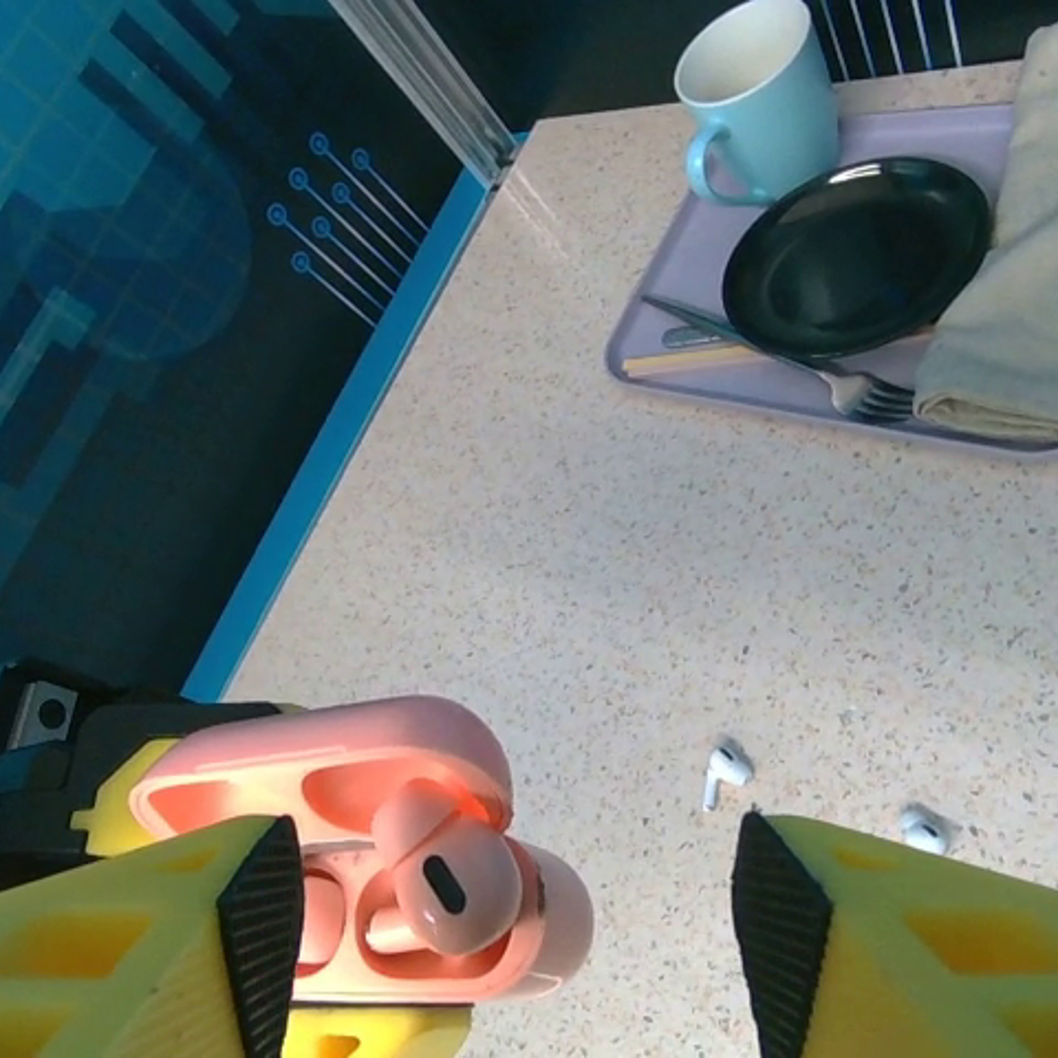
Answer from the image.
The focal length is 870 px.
Which side, left or right, should the arm veer to deliberately nudge the light-blue mug?
right
A robot ignoring depth compares the image sizes of the light-blue mug and the pink earbud at pixel (450, 865). Would it overestimate or underestimate the true size of the light-blue mug relative to the pink earbud at pixel (450, 865)?
underestimate
Imagine showing someone this image flipped left-to-right; which object would they see farther right, the light-blue mug or the pink earbud at pixel (450, 865)?
the pink earbud
